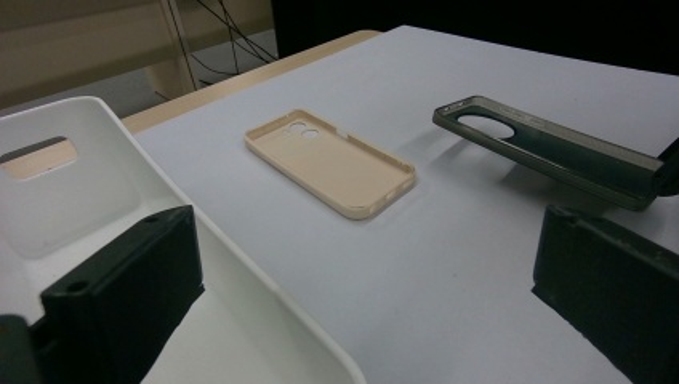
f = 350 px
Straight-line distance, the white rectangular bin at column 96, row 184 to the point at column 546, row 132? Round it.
Best guess: 35cm.
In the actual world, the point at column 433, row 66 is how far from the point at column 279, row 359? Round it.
Close to 45cm.
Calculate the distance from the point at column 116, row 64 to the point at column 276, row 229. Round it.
Around 158cm, point to point.
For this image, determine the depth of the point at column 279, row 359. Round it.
Roughly 17cm from the viewpoint.
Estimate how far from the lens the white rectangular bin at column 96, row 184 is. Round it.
The white rectangular bin at column 96, row 184 sits about 26cm away.
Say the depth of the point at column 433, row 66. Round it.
The point at column 433, row 66 sits about 50cm away.
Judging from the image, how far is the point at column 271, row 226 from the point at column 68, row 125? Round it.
Close to 16cm.
